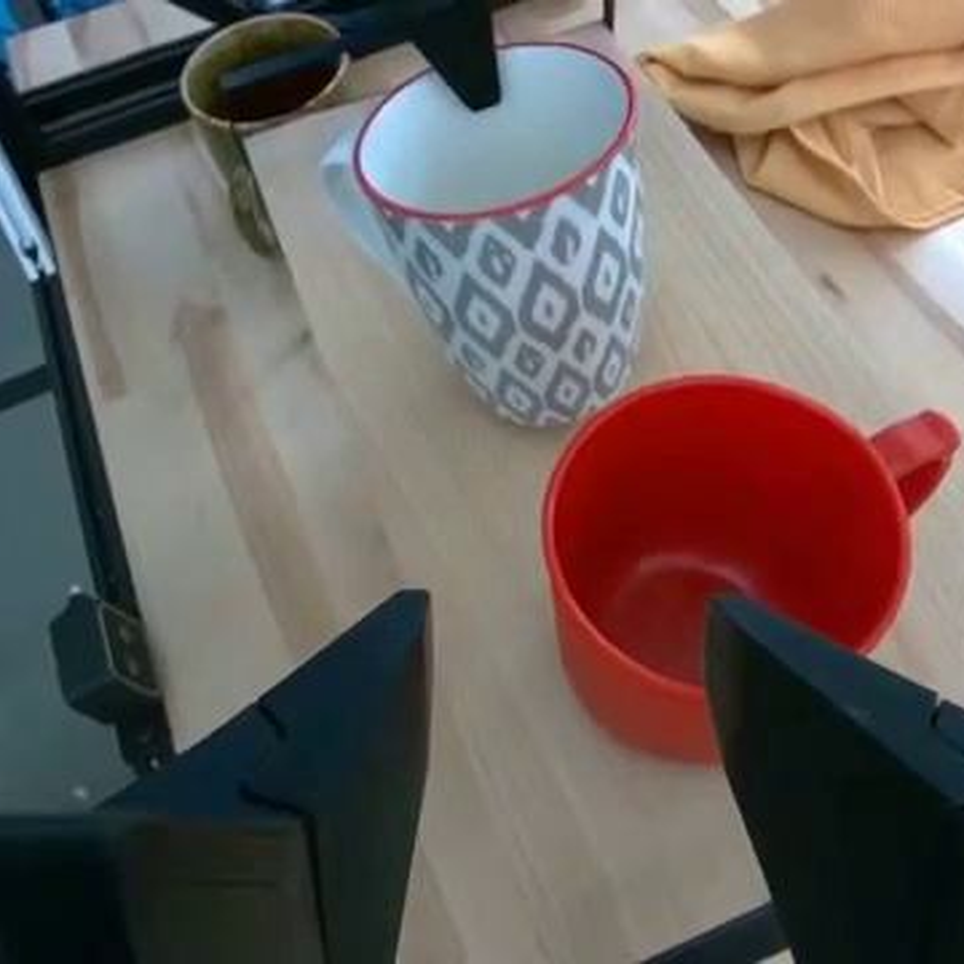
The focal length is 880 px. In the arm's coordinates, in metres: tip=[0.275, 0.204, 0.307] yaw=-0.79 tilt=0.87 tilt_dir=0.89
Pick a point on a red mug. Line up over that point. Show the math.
Red mug: pixel (721, 491)
Spot straight below the gripper: (618, 821)
Gap right in the picture ≈ 0.036 m
Gap up in the picture ≈ 0.084 m
Picture right, in the arm's axes = (cos(yaw), sin(yaw)) = (cos(-0.79), sin(-0.79)) = (0.704, -0.710)
Picture up, in the arm's axes = (-sin(yaw), cos(yaw)) = (0.710, 0.704)
Move = gap right × picture right + gap up × picture up = 0.036 × (0.704, -0.710) + 0.084 × (0.710, 0.704) = (0.085, 0.034) m
Goal = tip + move = (0.275, 0.204) + (0.085, 0.034) = (0.360, 0.238) m
Distance to move = √(0.085² + 0.034²) = 0.092 m
Lined up before moving (within 0.02 m)? 0.092 ≥ 0.02, so no
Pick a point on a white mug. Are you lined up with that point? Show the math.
White mug: pixel (539, 277)
Spot straight below the gripper: (618, 821)
Gap right in the picture ≈ -0.013 m
Gap up in the picture ≈ 0.136 m
Picture right, in the arm's axes = (cos(yaw), sin(yaw)) = (cos(-0.79), sin(-0.79)) = (0.704, -0.710)
Picture up, in the arm's axes = (-sin(yaw), cos(yaw)) = (0.710, 0.704)
Move = gap right × picture right + gap up × picture up = -0.013 × (0.704, -0.710) + 0.136 × (0.710, 0.704) = (0.087, 0.105) m
Goal = tip + move = (0.275, 0.204) + (0.087, 0.105) = (0.362, 0.309) m
Distance to move = √(0.087² + 0.105²) = 0.136 m
Lined up (within 0.02 m)? 0.136 ≥ 0.02, so no
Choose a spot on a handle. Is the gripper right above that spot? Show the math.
Handle: pixel (919, 443)
Spot straight below the gripper: (618, 821)
Gap right in the picture ≈ 0.085 m
Gap up in the picture ≈ 0.082 m
Picture right, in the arm's axes = (cos(yaw), sin(yaw)) = (cos(-0.79), sin(-0.79)) = (0.704, -0.710)
Picture up, in the arm's axes = (-sin(yaw), cos(yaw)) = (0.710, 0.704)
Move = gap right × picture right + gap up × picture up = 0.085 × (0.704, -0.710) + 0.082 × (0.710, 0.704) = (0.118, -0.003) m
Goal = tip + move = (0.275, 0.204) + (0.118, -0.003) = (0.393, 0.201) m
Distance to move = √(0.118² + (-0.003)²) = 0.118 m
Lined up (within 0.02 m)? 0.118 ≥ 0.02, so no
